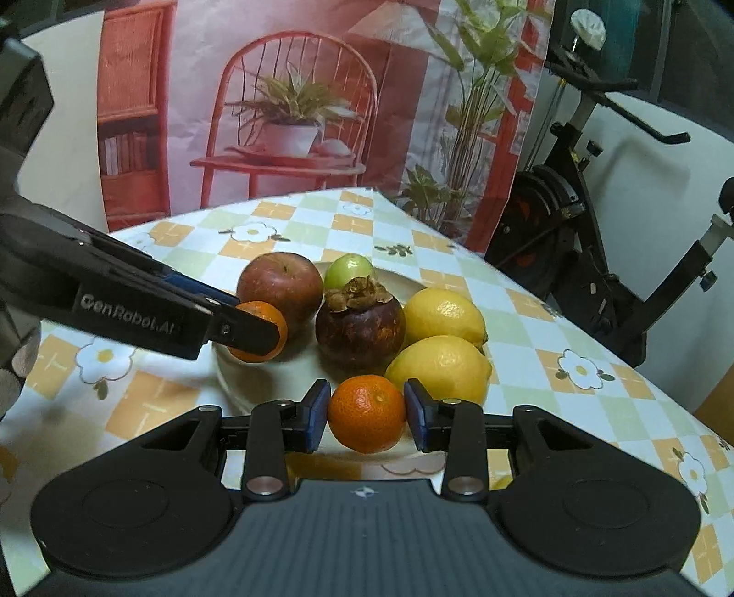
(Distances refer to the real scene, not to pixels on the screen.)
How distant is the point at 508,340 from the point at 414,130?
0.724 meters

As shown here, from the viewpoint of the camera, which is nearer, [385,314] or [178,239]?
[385,314]

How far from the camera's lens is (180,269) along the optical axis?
29.7 cm

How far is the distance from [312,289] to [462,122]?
0.846 m

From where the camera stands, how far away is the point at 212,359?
223mm

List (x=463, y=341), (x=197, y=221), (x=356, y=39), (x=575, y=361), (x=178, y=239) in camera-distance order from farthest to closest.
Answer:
(x=356, y=39) → (x=197, y=221) → (x=178, y=239) → (x=575, y=361) → (x=463, y=341)

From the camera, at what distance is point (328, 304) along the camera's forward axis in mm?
210

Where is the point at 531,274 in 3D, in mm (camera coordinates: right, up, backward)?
(562, 95, -1059)

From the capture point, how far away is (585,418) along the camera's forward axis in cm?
23.1

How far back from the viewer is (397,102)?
77.0 centimetres

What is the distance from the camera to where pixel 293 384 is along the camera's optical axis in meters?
0.215

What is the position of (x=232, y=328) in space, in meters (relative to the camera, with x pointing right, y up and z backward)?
(-0.058, -0.011, -0.142)

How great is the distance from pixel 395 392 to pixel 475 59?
0.953 meters

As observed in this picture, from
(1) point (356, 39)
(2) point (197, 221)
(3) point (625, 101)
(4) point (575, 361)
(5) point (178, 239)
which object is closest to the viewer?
(4) point (575, 361)

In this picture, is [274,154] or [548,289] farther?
[548,289]

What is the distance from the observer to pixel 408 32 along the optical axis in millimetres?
649

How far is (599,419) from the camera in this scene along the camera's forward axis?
0.756ft

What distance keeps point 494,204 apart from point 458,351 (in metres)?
0.971

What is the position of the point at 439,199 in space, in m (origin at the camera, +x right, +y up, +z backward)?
(0.222, 0.306, -0.972)

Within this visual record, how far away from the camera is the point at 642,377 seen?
289 mm

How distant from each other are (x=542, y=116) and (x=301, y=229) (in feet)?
4.286

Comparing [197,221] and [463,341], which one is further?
[197,221]

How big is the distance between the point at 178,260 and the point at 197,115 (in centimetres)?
56.4
